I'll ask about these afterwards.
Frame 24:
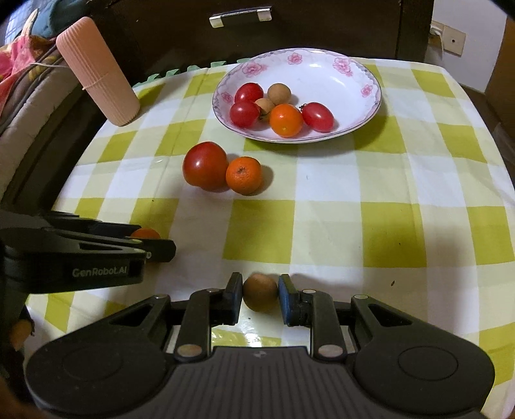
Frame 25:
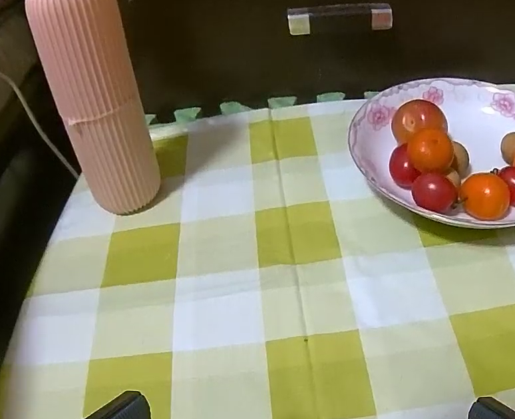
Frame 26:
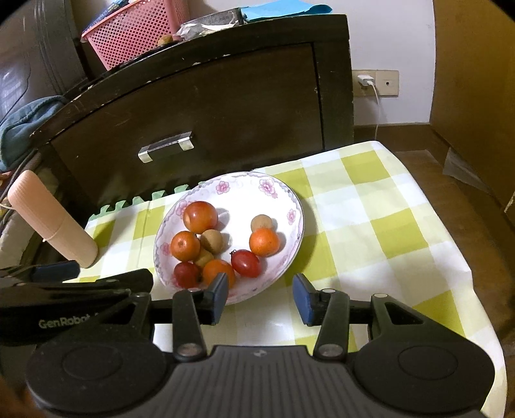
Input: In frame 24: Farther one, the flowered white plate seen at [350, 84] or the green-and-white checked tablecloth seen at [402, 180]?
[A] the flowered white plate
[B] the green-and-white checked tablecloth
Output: [A]
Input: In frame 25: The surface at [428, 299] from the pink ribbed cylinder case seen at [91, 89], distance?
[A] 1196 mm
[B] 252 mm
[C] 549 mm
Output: [B]
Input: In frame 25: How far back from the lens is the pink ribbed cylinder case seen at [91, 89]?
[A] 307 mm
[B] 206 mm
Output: [A]
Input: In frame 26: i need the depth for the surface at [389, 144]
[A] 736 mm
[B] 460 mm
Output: [A]
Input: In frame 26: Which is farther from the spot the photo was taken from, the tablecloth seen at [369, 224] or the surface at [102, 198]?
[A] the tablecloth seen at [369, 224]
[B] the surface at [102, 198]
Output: [B]
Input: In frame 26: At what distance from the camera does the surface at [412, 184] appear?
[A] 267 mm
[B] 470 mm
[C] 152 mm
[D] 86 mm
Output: [A]
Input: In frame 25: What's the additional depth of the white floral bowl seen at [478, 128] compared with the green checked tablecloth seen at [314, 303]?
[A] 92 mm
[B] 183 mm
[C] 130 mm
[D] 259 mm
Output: [A]
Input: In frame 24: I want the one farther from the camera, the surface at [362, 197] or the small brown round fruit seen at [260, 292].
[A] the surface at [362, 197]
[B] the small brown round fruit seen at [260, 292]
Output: [A]
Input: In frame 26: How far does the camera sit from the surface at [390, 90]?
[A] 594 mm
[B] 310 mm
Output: [A]
